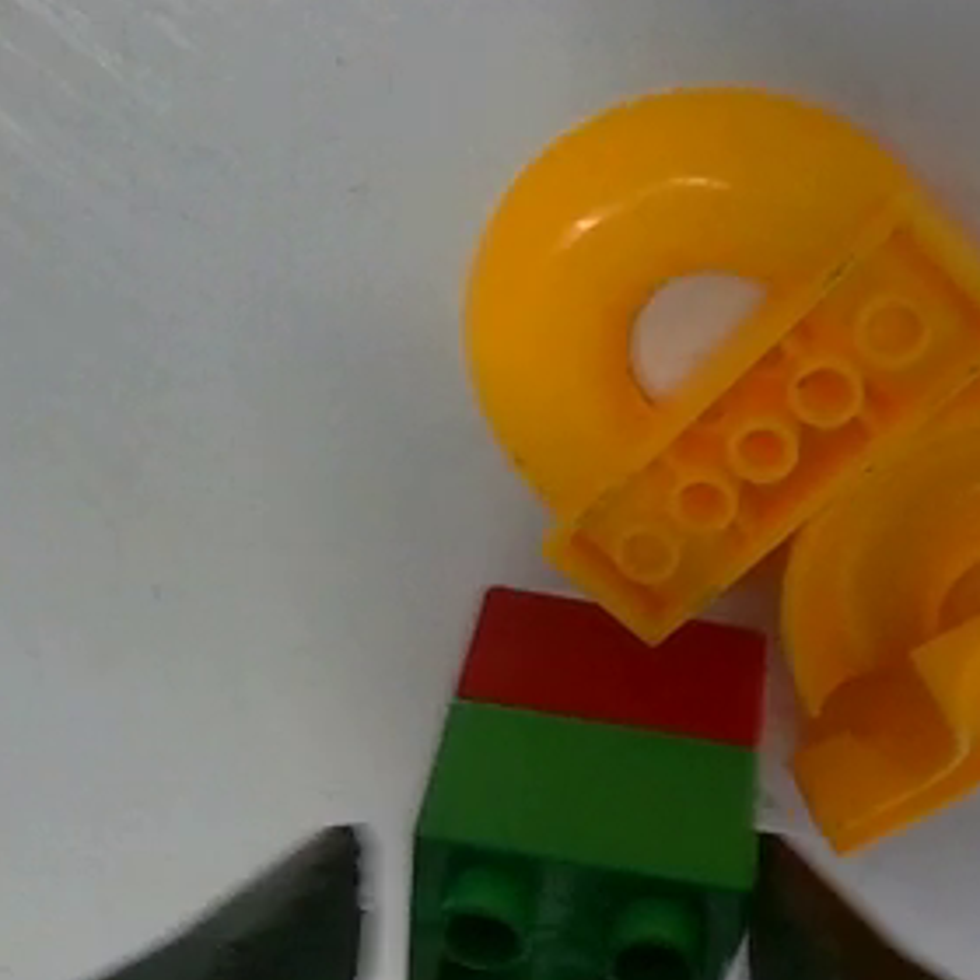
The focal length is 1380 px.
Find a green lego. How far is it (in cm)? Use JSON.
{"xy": [582, 845], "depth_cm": 12.8}
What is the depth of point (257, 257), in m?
0.131
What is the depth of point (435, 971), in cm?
13.8
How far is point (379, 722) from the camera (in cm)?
16.8
